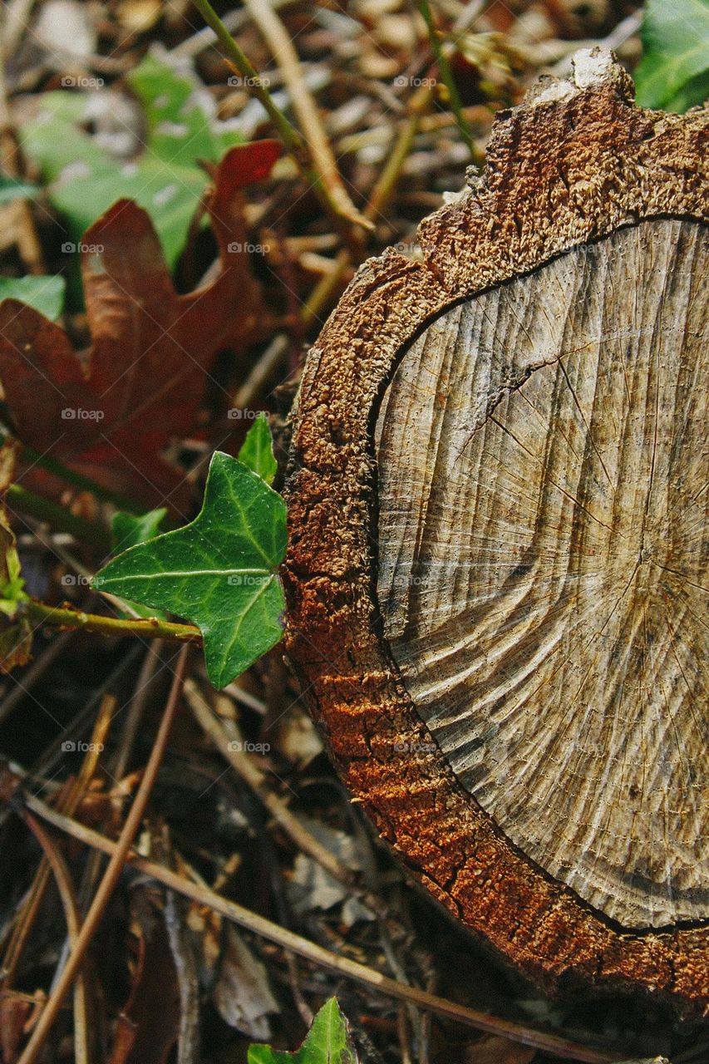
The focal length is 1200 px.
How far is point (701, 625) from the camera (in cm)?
22.0
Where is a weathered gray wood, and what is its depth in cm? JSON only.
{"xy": [568, 561], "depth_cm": 21.8}
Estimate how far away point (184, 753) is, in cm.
29.6
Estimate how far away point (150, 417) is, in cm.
30.7
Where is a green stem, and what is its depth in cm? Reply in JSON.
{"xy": [110, 623], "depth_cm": 23.7}
